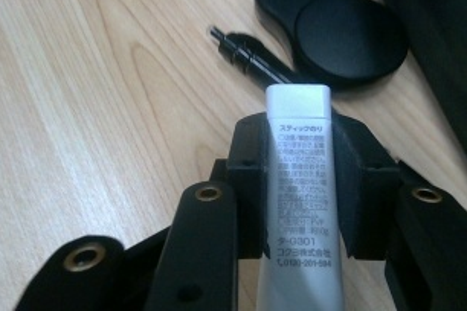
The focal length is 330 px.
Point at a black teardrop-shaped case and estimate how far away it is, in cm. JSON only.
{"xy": [341, 32], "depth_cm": 14.0}
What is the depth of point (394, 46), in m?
0.139
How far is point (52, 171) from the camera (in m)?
0.123
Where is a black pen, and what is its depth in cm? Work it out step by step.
Location: (244, 51)
Edge pixels: (242, 72), (263, 46)
Span in pixels = sqrt((263 - 242)^2 + (72 - 46)^2) = 33 px
Physical span: about 1.4 cm
Depth = focal length * physical span / span in pixels = 330 * 1.4 / 33 = 14.0 cm
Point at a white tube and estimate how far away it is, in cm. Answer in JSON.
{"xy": [299, 276], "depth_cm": 8.3}
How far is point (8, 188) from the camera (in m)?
0.120
